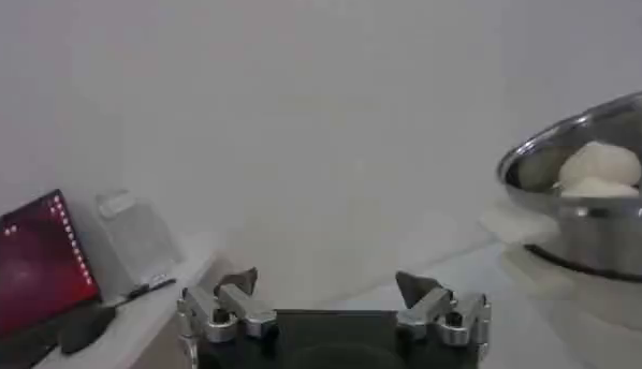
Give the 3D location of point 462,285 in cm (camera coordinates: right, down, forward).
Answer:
(24.2, 17.4, 61.2)

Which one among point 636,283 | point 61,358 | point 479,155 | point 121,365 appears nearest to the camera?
point 636,283

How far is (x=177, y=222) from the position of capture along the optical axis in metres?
0.732

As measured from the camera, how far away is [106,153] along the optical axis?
2.319 feet

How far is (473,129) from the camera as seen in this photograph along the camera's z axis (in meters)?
0.641

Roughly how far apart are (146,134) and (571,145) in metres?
0.704

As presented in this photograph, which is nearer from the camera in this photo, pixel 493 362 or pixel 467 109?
pixel 493 362

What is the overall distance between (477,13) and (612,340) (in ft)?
1.627

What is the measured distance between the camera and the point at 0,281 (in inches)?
28.80

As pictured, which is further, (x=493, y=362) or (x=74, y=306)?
(x=74, y=306)

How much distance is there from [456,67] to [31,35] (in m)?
0.793

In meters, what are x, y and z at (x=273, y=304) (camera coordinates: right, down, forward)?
(-0.104, 0.261, 0.764)

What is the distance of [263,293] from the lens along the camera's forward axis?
0.759 metres

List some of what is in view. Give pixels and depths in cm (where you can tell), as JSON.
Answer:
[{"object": "red screen", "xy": [17, 270], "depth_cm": 72.4}, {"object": "clear plastic container", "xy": [135, 240]}, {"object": "white table", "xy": [473, 286]}, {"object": "round shiny stainless-steel steamer", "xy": [586, 212], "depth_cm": 28.0}, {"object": "plain white wall", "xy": [323, 109], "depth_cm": 65.3}]

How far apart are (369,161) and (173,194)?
403mm

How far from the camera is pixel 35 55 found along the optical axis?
0.670 metres

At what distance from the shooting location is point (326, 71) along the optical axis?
0.635 meters

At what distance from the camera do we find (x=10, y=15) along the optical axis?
25.78 inches
